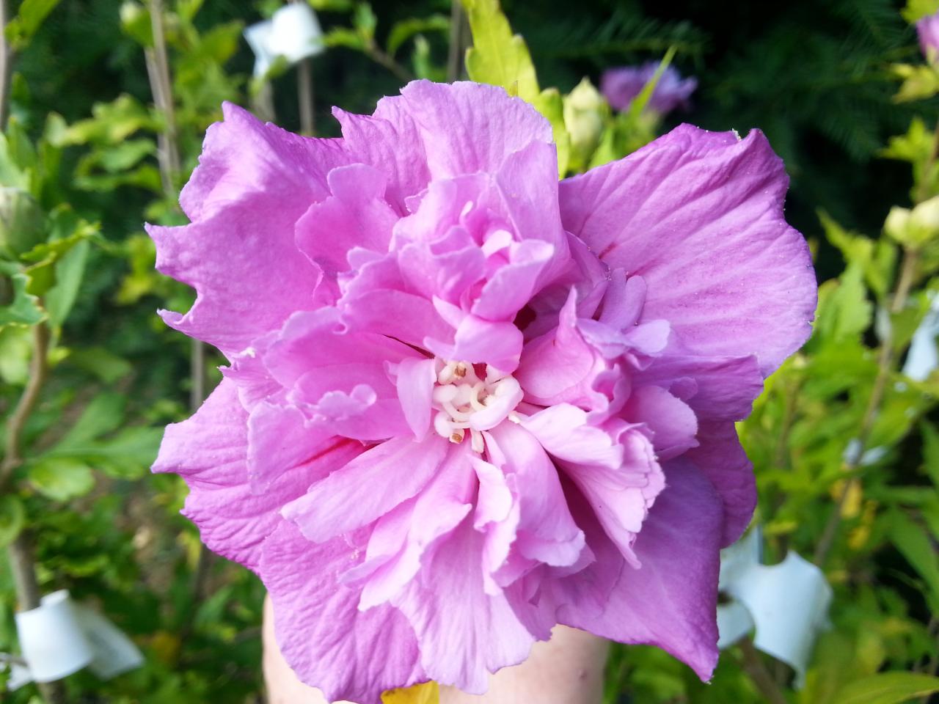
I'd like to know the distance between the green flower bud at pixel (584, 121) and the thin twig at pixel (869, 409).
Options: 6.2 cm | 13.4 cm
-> 13.4 cm
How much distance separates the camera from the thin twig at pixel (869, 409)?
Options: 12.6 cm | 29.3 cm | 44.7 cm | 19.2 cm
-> 29.3 cm
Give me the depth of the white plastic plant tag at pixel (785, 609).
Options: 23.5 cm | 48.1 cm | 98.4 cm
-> 23.5 cm
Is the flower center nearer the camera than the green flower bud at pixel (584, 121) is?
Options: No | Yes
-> Yes
